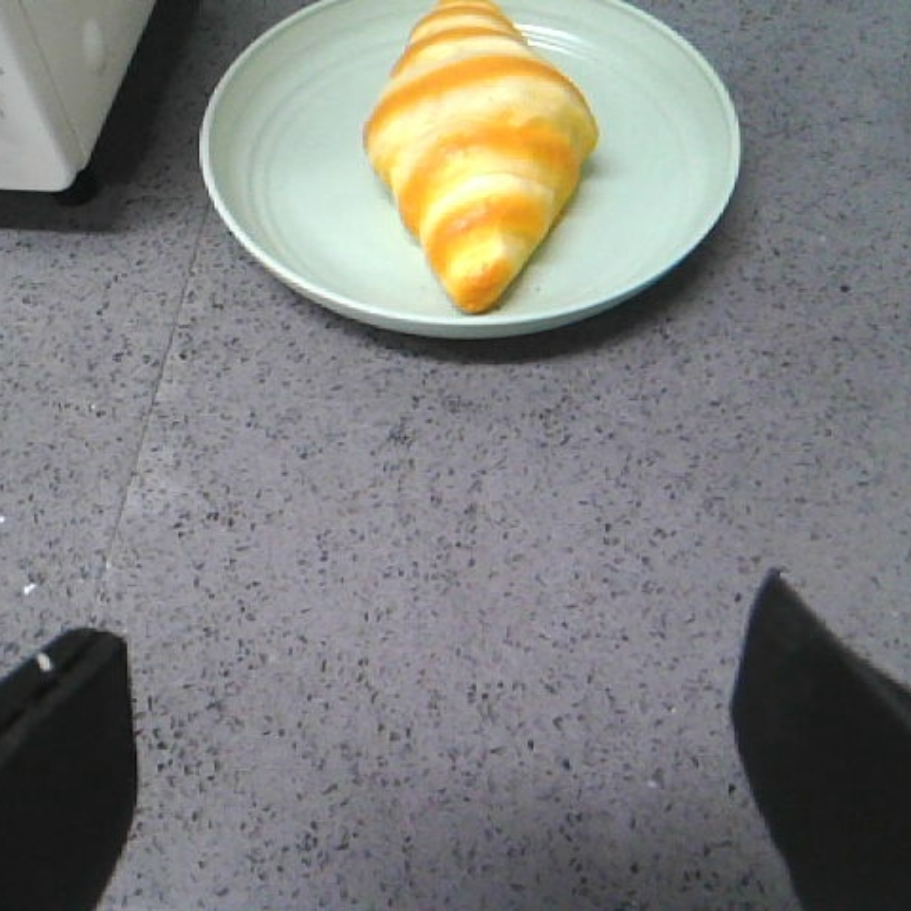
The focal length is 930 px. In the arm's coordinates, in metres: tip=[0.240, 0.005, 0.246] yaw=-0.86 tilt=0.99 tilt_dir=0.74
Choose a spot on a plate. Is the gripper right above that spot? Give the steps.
Plate: at (291, 181)
Going straight down, the gripper lands at: (459, 899)
Error right in the image ≈ -0.055 m
Error up in the image ≈ 0.255 m
Image right, in the arm's axes = (cos(yaw), sin(yaw)) = (cos(-0.86), sin(-0.86)) = (0.652, -0.758)
Image up, in the arm's axes = (-sin(yaw), cos(yaw)) = (0.758, 0.652)
Move = error right * image right + error up * image up = -0.055 * (0.652, -0.758) + 0.255 * (0.758, 0.652) = (0.157, 0.208) m
Goal = tip + move = (0.240, 0.005) + (0.157, 0.208) = (0.397, 0.213) m
Length of the move = sqrt(0.157^2 + 0.208^2) = 0.261 m
Lined up (within 0.02 m)? 0.261 >= 0.02, so no
